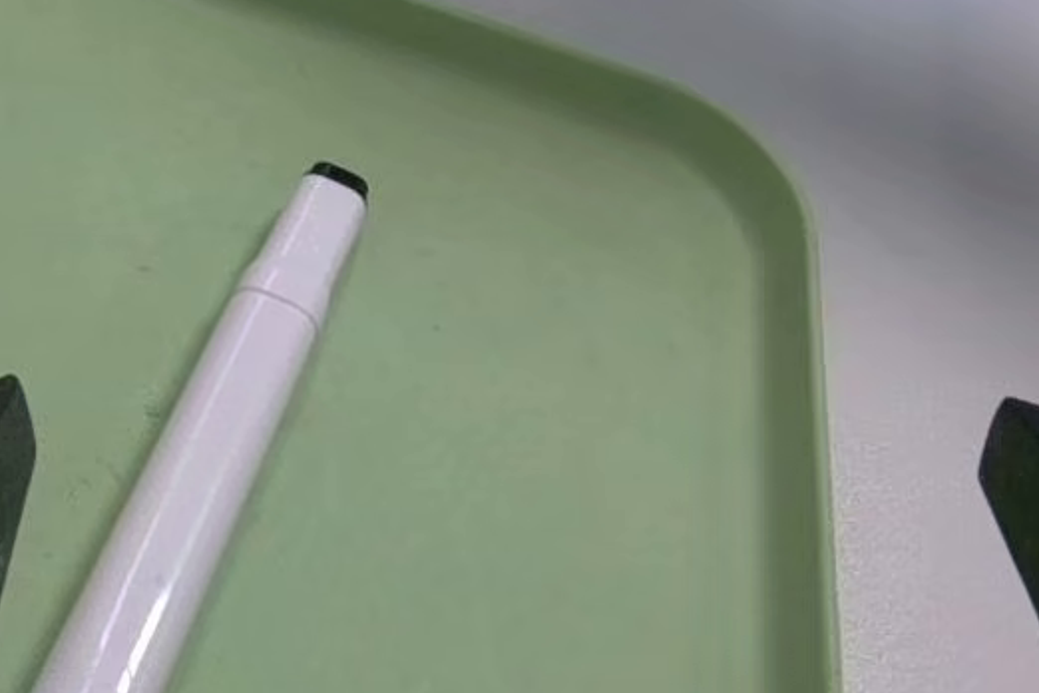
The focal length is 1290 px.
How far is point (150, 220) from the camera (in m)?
0.228
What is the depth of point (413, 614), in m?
0.201
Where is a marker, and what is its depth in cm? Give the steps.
Position in the image: (146, 588)
Edges: (86, 583), (191, 631)
Size in the image = sqrt((191 - 86)^2 + (631 - 583)^2) = 115 px
True size ≈ 1.6 cm
Depth = focal length * true size / size in the image = 1290 * 1.6 / 115 = 17.9 cm
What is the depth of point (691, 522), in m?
0.226
